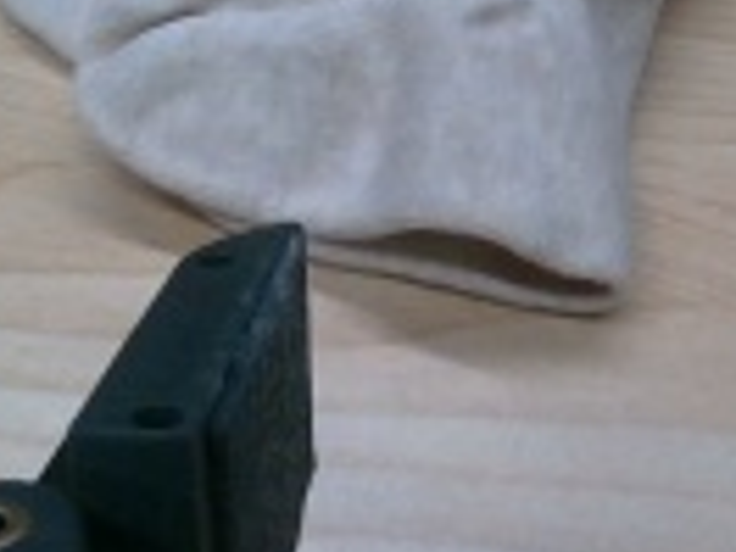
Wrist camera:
The distance of the spot at (710, 192) from the sock at (381, 30) is about 6 cm.
Relative to the camera, the sock at (381, 30) sits at a depth of 18 cm.
From the lens, the spot at (710, 192) is about 19 cm away.
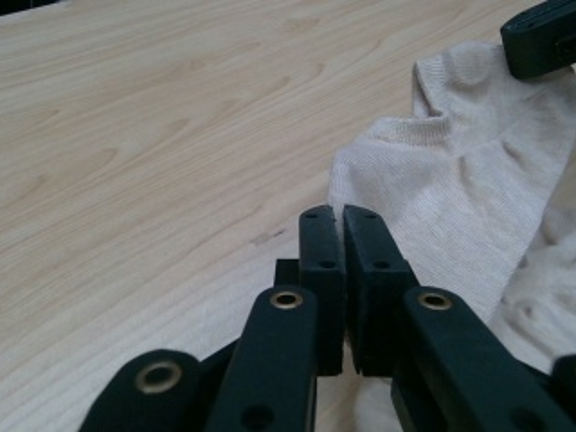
The distance of the beige ankle sock at (467, 180) from the spot at (317, 126) is about 13 cm.
Relative to the camera, the spot at (342, 333) sits at a depth of 8 cm.
From the lens, the beige ankle sock at (467, 180) is about 16 cm away.
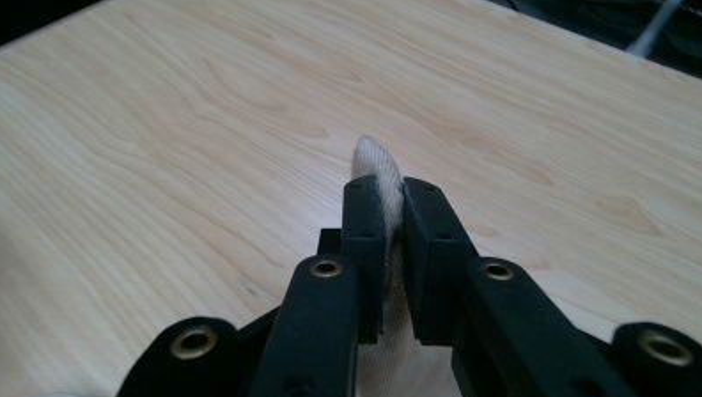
The distance of the spot at (218, 280) from the spot at (181, 123) is about 13 cm.
Relative to the camera, the spot at (474, 16) sits at a depth of 36 cm.
From the lens, the spot at (442, 155) is about 27 cm away.
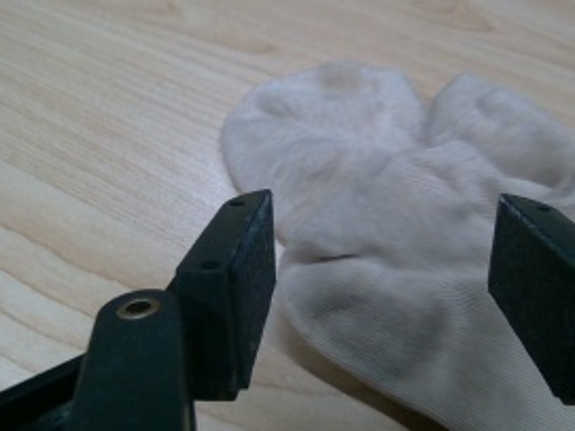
The distance of the spot at (548, 177) from the pale sock at (404, 185) is about 4 cm.
Relative to the camera, the pale sock at (404, 185) sits at a depth of 12 cm.
From the lens, the spot at (556, 20) is about 20 cm away.
